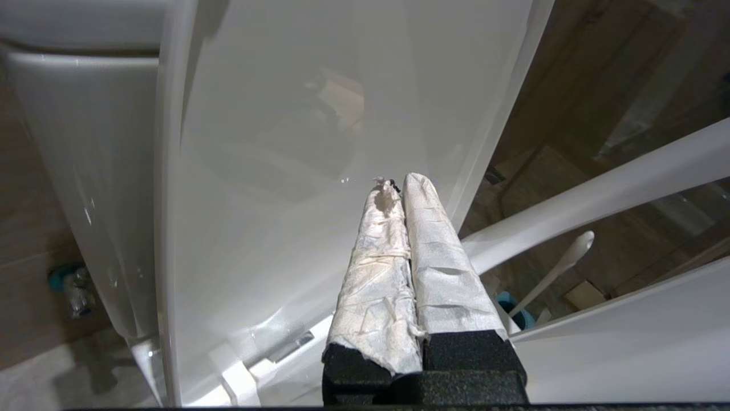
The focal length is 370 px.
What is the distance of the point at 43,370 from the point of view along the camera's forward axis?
634 mm
